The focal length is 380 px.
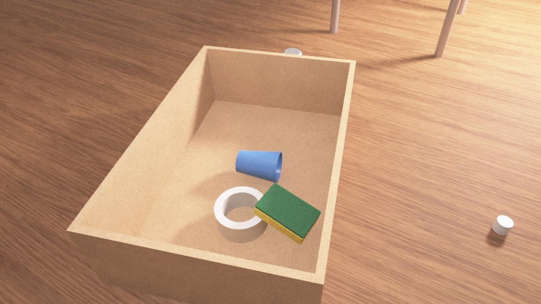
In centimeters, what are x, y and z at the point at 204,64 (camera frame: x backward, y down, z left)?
(-99.4, -23.1, 17.3)

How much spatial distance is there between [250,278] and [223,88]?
25.42 inches

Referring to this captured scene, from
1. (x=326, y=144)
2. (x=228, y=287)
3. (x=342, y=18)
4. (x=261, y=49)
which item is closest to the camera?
(x=228, y=287)

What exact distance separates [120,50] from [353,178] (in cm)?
96.5

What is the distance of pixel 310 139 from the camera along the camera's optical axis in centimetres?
97.3

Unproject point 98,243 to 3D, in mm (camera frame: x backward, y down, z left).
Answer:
(-587, 143, 268)

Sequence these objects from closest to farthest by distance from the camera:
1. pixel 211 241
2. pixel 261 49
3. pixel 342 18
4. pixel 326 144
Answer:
pixel 211 241 → pixel 326 144 → pixel 261 49 → pixel 342 18

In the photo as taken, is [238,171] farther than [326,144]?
No

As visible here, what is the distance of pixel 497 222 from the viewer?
74.8cm

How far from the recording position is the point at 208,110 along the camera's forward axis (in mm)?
1064

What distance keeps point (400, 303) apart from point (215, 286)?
12.83 inches

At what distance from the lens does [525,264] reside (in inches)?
27.90

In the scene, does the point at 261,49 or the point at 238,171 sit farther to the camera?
the point at 261,49

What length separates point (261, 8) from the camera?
1.573m

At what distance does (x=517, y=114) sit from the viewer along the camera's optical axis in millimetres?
1032

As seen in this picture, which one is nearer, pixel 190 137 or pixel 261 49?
pixel 190 137

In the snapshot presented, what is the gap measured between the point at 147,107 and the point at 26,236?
46.1 cm

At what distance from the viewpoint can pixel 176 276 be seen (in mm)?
604

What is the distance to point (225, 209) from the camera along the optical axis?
78.8 centimetres

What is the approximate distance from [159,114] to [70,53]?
30.18 inches

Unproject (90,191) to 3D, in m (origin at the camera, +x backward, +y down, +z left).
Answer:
(-0.864, 0.091, 0.413)

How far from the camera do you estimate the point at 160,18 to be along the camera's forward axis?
1527mm

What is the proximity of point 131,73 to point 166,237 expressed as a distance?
67.6 cm
